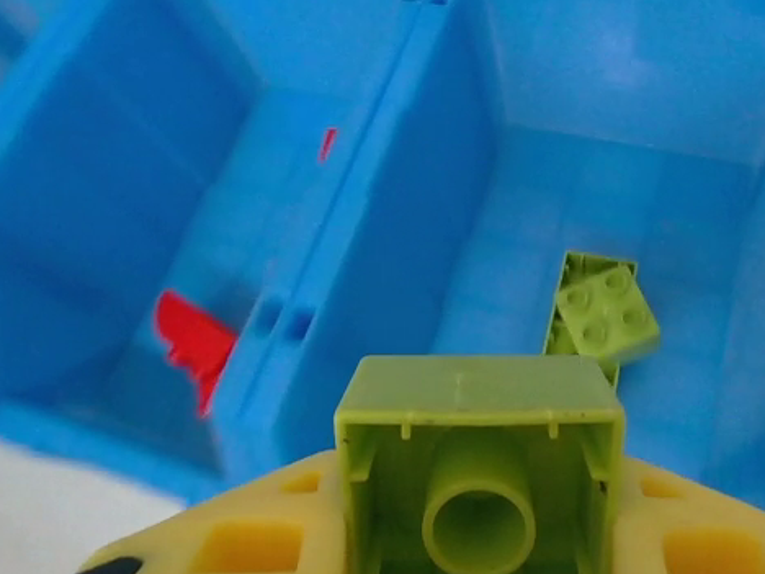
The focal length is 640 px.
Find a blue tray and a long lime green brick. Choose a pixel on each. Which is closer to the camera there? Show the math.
Blue tray: at (536, 97), depth ≈ 31.2 cm
Long lime green brick: at (479, 461), depth ≈ 7.1 cm
Compare the depths: 7.1 < 31.2
Closer: long lime green brick
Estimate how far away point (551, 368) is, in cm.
8.3
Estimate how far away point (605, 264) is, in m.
0.28
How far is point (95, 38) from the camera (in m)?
0.27
